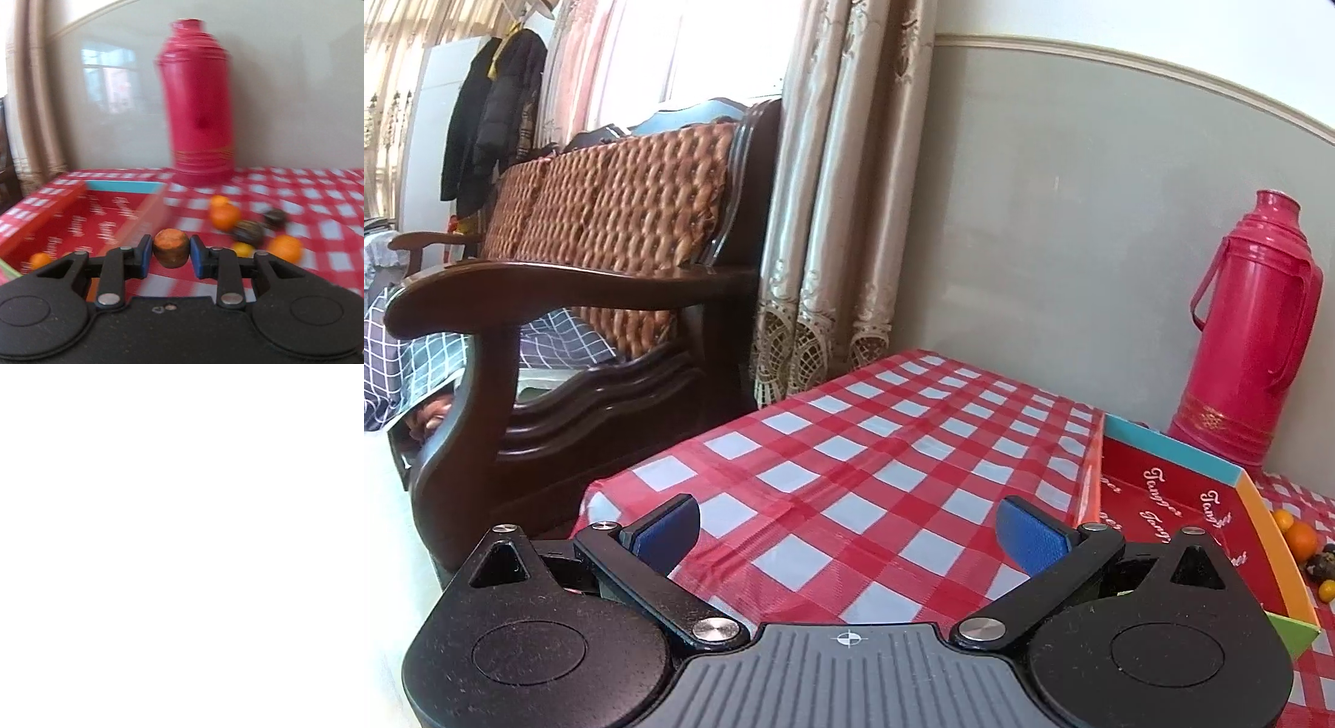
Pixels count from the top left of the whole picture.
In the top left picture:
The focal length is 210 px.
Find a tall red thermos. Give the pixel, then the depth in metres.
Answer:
[199, 109], 0.367 metres

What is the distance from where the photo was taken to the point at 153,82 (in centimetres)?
52.2

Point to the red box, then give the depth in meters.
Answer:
(92, 220), 0.340 meters

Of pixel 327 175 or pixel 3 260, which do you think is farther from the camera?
pixel 327 175

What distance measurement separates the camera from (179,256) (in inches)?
4.52

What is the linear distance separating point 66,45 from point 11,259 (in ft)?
2.329

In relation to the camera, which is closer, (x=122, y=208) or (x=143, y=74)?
(x=122, y=208)

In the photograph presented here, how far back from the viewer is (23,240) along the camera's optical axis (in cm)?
22.9

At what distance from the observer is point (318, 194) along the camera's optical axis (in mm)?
343

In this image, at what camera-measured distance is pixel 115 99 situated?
0.571 m

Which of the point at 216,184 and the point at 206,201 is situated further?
the point at 216,184

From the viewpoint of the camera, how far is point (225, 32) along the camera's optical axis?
1.366 feet

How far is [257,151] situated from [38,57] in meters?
0.785

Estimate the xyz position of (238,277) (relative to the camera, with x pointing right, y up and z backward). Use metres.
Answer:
(0.021, -0.035, -0.069)

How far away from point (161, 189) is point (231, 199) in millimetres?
137

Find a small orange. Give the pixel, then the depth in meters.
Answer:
[40, 259], 0.200 meters

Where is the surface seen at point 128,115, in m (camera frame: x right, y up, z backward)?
(-0.156, 0.196, -0.580)

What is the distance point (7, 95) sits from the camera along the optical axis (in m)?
0.503

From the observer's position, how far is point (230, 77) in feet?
1.515

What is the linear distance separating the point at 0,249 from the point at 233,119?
1.795 ft
